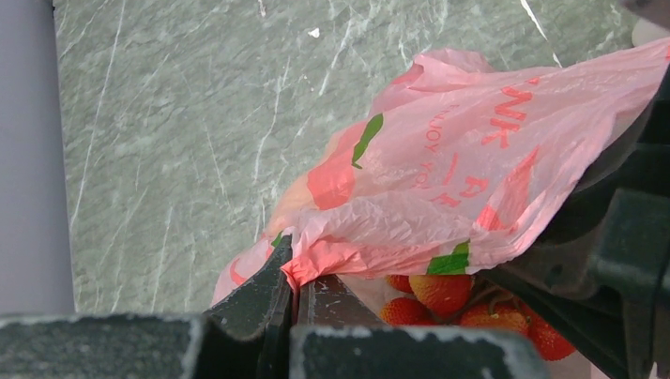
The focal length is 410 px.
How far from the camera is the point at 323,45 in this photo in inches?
15.68

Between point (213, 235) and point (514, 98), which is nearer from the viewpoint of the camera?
point (514, 98)

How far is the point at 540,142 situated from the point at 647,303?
0.295 ft

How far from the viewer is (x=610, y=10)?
331 mm

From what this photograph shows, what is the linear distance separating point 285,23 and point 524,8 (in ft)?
0.731

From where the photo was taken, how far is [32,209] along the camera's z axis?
43.8 cm

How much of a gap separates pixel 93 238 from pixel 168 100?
0.168 meters

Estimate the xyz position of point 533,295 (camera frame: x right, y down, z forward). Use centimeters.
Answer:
(8.0, 4.3, 16.4)

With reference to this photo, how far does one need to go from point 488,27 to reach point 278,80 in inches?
7.78

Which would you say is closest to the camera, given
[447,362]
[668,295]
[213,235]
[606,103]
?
[447,362]

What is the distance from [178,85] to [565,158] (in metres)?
0.397

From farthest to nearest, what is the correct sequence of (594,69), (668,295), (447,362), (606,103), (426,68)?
(426,68), (594,69), (606,103), (668,295), (447,362)

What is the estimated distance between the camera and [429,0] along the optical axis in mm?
378

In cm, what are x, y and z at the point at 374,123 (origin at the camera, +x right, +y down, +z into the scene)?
(2.5, -4.2, 26.1)

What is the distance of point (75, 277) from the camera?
415 millimetres

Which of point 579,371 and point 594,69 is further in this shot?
point 579,371

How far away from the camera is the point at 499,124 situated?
7.82 inches

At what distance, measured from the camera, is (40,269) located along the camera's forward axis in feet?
1.380

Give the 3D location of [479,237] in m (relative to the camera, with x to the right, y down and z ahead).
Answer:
(0.046, 0.015, 0.130)

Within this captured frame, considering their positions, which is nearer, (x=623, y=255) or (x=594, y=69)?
(x=623, y=255)

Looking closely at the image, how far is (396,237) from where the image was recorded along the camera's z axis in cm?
12.1

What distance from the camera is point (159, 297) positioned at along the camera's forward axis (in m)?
0.380

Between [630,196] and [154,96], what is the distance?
455mm
